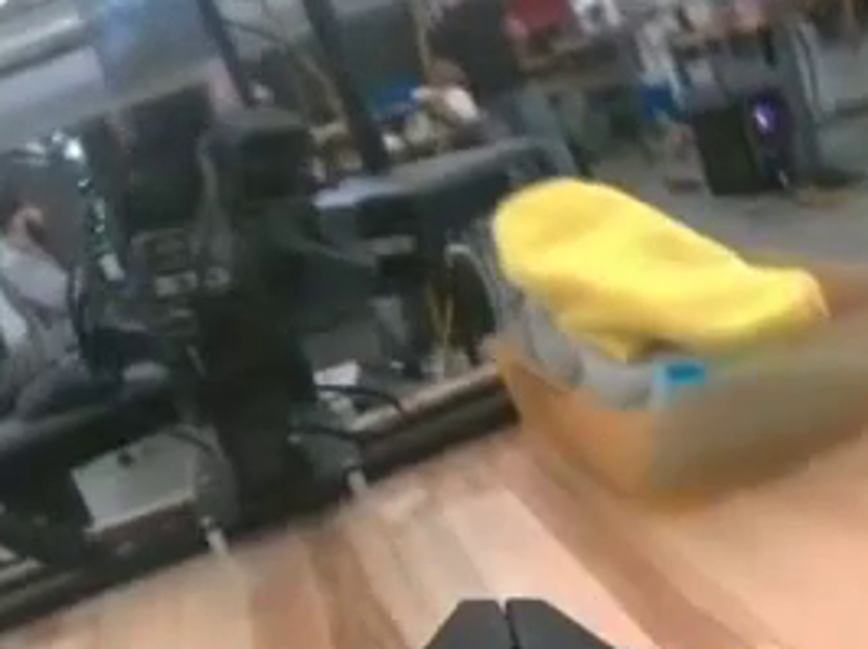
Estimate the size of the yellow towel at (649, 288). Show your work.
Actual size ~ 16.9 cm
Edge pixels: (493, 221), (763, 338)
Size in pixels = sqrt((763 - 493)**2 + (338 - 221)**2) = 294 px
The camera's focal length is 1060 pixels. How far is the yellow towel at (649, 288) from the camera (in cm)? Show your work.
Distance = focal length * actual size / size in pixels = 1060 * 16.9 / 294 = 60.9 cm
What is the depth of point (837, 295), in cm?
59.8
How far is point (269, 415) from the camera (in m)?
0.749
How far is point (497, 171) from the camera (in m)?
1.191
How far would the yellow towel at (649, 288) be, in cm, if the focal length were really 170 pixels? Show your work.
Distance = focal length * actual size / size in pixels = 170 * 16.9 / 294 = 9.8 cm
